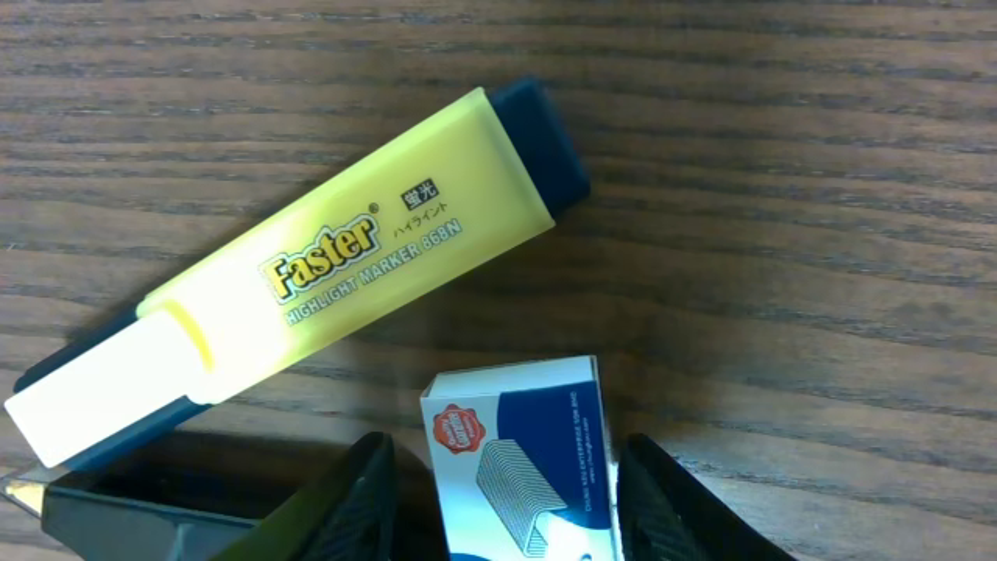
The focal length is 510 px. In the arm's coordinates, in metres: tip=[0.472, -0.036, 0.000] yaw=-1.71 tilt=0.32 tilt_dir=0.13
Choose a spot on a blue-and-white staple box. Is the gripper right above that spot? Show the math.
Blue-and-white staple box: at (517, 454)
Where the gripper would land: (497, 460)
Error right in the image ≈ 0.004 m
Error up in the image ≈ 0.006 m
Image right, in the arm's axes = (cos(yaw), sin(yaw)) = (cos(-1.71), sin(-1.71)) = (-0.139, -0.990)
Image up, in the arm's axes = (-sin(yaw), cos(yaw)) = (0.990, -0.139)
Move = error right × image right + error up × image up = 0.004 × (-0.139, -0.990) + 0.006 × (0.990, -0.139) = (0.005, -0.005) m
New position = tip + move = (0.472, -0.036) + (0.005, -0.005) = (0.477, -0.041) m
Length of the move = √(0.005² + (-0.005)²) = 0.007 m
Lined up (within 0.02 m)? 0.007 < 0.02, so yes
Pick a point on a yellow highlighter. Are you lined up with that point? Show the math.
Yellow highlighter: at (313, 265)
Where the gripper would land: (497, 460)
Error right in the image ≈ -0.030 m
Error up in the image ≈ 0.037 m
Image right, in the arm's axes = (cos(yaw), sin(yaw)) = (cos(-1.71), sin(-1.71)) = (-0.139, -0.990)
Image up, in the arm's axes = (-sin(yaw), cos(yaw)) = (0.990, -0.139)
Move = error right × image right + error up × image up = -0.030 × (-0.139, -0.990) + 0.037 × (0.990, -0.139) = (0.041, 0.025) m
New position = tip + move = (0.472, -0.036) + (0.041, 0.025) = (0.513, -0.011) m
Length of the move = √(0.041² + 0.025²) = 0.048 m
Lined up (within 0.02 m)? 0.048 ≥ 0.02, so no
